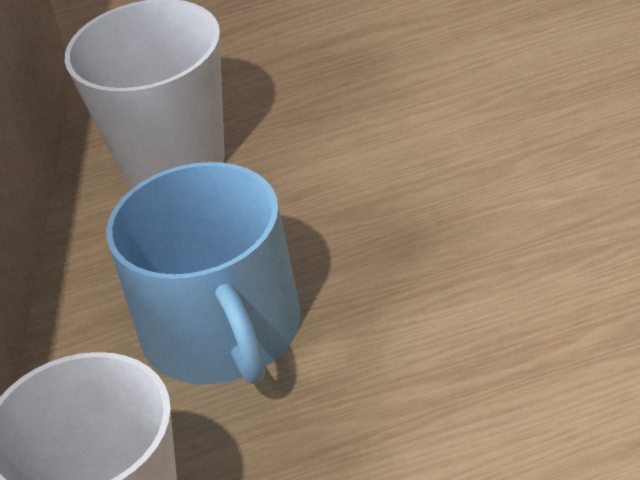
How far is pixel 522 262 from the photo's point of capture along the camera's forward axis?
2.707 ft

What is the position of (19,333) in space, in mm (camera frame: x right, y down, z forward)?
(-164, 51, 827)

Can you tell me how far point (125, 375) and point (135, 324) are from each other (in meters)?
0.102

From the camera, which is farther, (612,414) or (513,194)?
(513,194)

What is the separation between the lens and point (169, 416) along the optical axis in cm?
66.0

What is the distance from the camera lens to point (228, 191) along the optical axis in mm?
812

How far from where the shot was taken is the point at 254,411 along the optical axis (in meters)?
0.772

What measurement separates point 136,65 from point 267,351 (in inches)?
9.11

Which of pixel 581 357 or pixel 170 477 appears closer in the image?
pixel 170 477

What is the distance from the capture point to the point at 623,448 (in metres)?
0.721

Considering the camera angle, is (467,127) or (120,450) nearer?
(120,450)

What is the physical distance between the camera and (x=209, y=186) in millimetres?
812

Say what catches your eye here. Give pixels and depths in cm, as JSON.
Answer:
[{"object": "mug", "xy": [215, 300], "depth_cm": 75.2}]

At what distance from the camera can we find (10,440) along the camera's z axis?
0.686 meters

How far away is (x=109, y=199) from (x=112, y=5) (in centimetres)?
21.8

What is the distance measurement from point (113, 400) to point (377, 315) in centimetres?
16.8

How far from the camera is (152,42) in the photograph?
922 millimetres

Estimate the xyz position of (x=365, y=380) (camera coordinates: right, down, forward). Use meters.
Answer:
(0.023, 0.072, 0.777)
